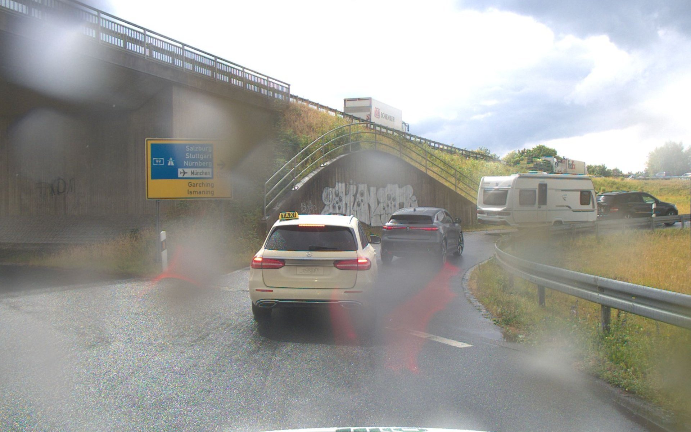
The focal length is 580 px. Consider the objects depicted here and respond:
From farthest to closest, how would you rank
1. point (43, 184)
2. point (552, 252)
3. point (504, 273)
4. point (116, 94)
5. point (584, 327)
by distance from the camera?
1. point (43, 184)
2. point (116, 94)
3. point (552, 252)
4. point (504, 273)
5. point (584, 327)

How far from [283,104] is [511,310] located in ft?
76.9

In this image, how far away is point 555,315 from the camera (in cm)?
803

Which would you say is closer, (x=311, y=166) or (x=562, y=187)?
(x=311, y=166)

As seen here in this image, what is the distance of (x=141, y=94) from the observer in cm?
2245

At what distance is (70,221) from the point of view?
24.4 metres

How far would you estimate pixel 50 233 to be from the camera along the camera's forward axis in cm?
2370

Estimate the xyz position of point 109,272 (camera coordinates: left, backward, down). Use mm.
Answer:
(6348, -15266, 1496)

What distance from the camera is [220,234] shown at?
20.1m

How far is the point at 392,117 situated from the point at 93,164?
31673 mm

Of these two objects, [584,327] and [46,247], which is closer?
[584,327]

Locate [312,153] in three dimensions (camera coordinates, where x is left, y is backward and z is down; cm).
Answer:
(172, -2592, -249)

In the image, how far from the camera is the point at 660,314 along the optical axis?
5993 mm

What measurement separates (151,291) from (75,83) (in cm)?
1175

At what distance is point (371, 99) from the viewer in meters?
47.4

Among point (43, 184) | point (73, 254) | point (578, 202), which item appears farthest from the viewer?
point (578, 202)

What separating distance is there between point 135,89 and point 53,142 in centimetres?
606

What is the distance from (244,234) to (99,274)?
635 centimetres

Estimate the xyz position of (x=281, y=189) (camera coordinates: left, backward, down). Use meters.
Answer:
(2.76, -23.16, -0.89)

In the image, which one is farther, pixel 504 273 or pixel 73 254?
pixel 73 254

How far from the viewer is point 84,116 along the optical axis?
24.5 meters

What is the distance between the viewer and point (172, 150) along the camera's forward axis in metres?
17.7

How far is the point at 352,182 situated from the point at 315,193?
255 centimetres
